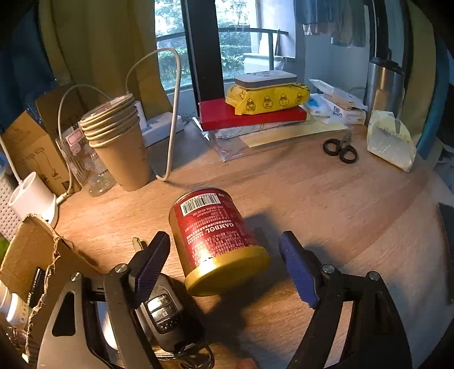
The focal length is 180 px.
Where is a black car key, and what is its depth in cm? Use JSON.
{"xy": [175, 328], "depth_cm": 8.6}
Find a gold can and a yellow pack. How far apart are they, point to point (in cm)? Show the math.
Gold can: pixel (220, 254), depth ~ 8.8 cm
Yellow pack: pixel (284, 96), depth ~ 24.0 cm
Difference in the image plane ~ 20.3 cm
Depth difference = 24.0 - 8.8 = 15.2 cm
Straight-line distance = sqrt(difference in the image plane**2 + depth difference**2) = sqrt(20.3**2 + 15.2**2) = 25.4 cm
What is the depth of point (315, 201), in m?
0.170
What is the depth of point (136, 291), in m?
0.062
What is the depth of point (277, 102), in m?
0.244
